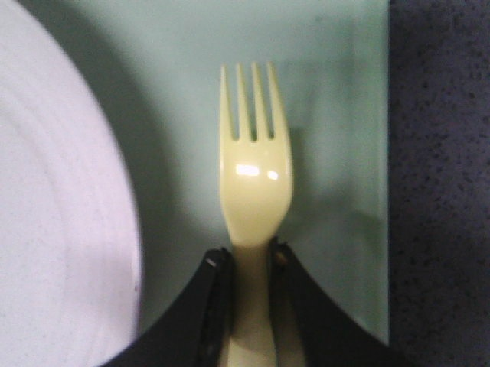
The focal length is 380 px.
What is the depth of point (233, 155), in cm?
11.7
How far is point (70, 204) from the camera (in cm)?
14.3
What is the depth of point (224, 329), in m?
0.09
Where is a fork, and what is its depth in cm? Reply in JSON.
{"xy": [256, 166], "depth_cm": 11.5}
